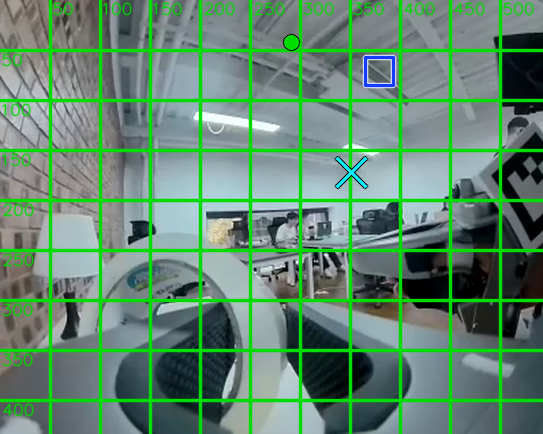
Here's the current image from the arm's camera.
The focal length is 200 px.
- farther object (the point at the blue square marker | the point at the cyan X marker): The point at the cyan X marker
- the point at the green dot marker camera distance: 1.82 meters
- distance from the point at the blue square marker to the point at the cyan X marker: 3.36 meters
